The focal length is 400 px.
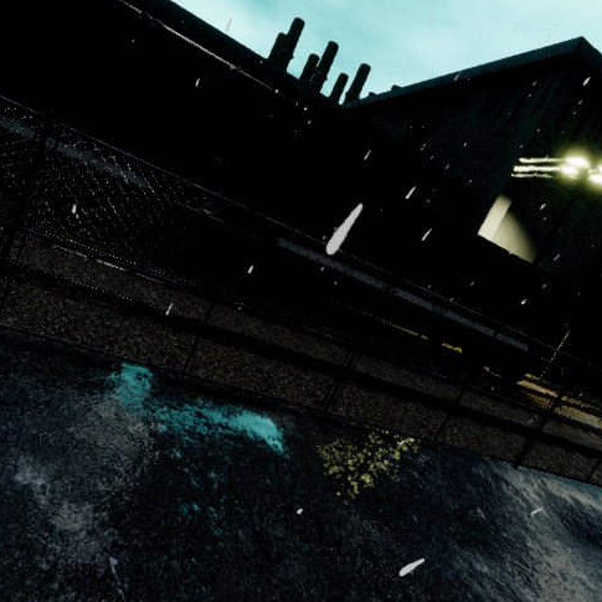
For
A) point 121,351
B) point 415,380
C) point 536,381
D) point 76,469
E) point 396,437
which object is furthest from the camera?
point 536,381

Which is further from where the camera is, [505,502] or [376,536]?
[505,502]

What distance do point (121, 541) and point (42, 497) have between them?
0.58 metres

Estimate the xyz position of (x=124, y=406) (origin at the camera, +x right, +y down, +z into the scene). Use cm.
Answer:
(-171, 102, 371)

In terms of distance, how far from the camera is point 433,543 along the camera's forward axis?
15.5 feet

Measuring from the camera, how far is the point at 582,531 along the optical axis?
6.98 metres

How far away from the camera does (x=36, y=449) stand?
275cm

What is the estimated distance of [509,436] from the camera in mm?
8653

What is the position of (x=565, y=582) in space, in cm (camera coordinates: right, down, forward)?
(317, 342, 531)

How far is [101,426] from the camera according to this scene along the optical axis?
3307mm

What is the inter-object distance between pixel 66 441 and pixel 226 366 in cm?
256

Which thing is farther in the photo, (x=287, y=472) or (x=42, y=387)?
(x=287, y=472)

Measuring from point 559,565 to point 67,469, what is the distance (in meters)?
6.18

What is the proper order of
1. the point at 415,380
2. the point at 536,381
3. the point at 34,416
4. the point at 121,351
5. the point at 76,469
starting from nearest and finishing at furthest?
the point at 76,469 → the point at 34,416 → the point at 121,351 → the point at 415,380 → the point at 536,381

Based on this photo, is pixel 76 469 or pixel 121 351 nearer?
pixel 76 469

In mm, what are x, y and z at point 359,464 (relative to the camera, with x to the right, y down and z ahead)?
(709, 2094, 5258)

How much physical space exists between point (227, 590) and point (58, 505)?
1251mm

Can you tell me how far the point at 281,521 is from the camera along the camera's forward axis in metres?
3.62

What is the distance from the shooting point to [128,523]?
103 inches

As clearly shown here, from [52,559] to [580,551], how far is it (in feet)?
23.5

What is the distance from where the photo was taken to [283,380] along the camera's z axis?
588 centimetres

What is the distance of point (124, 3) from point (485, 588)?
26.9 meters

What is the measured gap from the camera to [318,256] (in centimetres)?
1057
